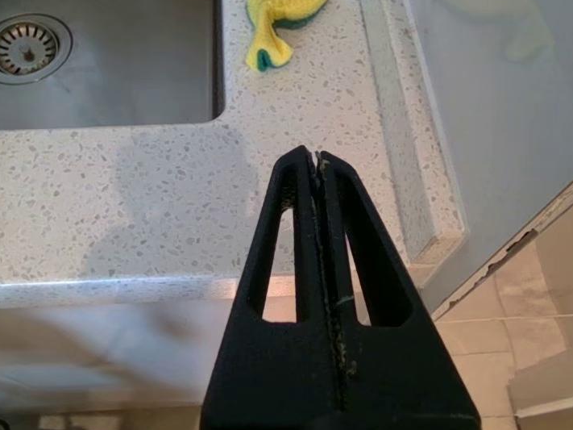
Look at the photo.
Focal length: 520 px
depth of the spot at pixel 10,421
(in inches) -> 34.1
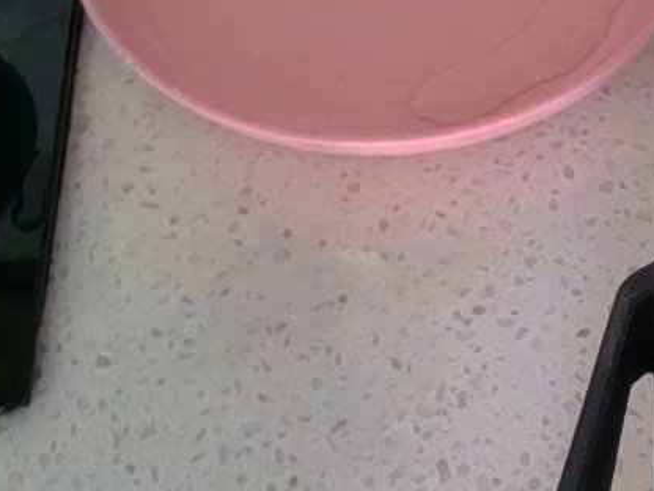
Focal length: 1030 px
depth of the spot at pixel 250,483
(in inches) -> 11.2
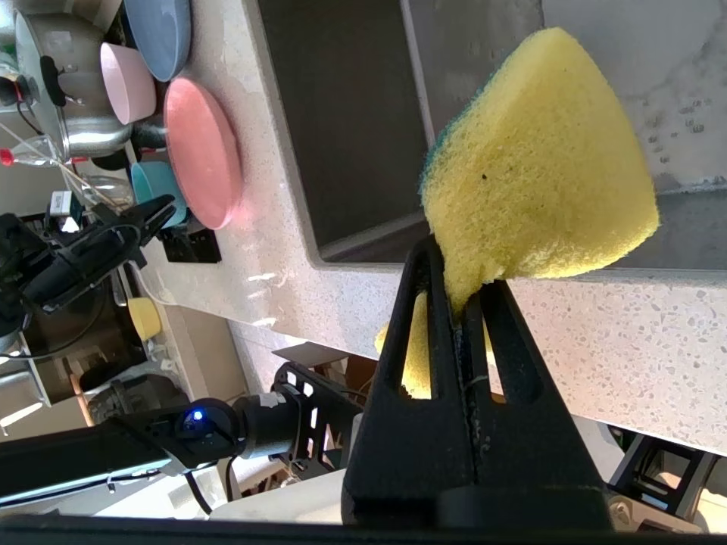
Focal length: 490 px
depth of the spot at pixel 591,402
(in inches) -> 12.6
